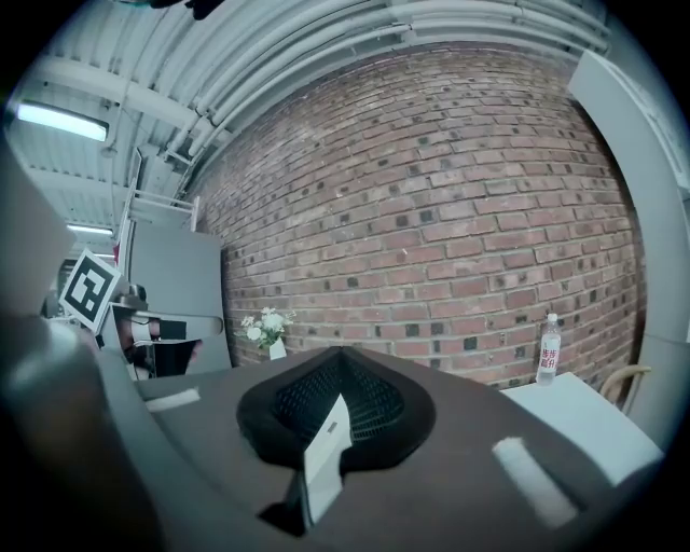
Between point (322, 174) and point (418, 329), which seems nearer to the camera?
point (418, 329)

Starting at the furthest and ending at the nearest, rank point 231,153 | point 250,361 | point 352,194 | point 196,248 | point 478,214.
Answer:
1. point 231,153
2. point 250,361
3. point 196,248
4. point 352,194
5. point 478,214

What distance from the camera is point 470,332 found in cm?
40.1

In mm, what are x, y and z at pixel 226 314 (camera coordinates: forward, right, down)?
(906, -762, 286)

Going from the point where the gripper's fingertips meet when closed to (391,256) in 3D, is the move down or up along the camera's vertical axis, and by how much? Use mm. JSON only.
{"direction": "up", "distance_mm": 99}

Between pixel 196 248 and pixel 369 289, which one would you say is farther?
pixel 196 248

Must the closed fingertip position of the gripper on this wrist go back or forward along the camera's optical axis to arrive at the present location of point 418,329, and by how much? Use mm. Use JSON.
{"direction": "forward", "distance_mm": 360}

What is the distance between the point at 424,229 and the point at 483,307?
0.984ft

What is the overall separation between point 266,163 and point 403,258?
93.3 cm

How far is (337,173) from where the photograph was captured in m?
0.61

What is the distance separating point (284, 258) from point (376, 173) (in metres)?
0.52

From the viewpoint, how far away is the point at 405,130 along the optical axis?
0.49 metres

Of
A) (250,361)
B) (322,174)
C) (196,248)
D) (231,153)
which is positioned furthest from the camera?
(231,153)

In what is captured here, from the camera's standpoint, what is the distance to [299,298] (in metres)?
0.66

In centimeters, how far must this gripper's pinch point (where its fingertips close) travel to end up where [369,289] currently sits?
44.1

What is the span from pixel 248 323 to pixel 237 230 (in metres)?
0.63

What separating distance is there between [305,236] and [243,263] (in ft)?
1.51

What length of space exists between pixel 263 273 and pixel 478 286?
86.7cm

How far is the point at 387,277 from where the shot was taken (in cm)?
51.6

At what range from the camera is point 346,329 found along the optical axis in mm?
565

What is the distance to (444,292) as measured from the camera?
441 mm

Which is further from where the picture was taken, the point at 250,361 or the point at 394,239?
the point at 250,361

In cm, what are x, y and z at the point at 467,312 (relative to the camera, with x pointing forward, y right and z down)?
(40.9, 36.4, 12.4)

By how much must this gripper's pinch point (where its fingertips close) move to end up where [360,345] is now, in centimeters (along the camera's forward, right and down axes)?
(43.3, 6.3, 21.1)

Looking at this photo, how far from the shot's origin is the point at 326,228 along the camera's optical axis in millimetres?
617

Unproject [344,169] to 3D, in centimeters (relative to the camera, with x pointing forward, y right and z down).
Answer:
(59.5, 0.0, -40.4)

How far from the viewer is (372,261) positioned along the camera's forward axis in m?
0.54
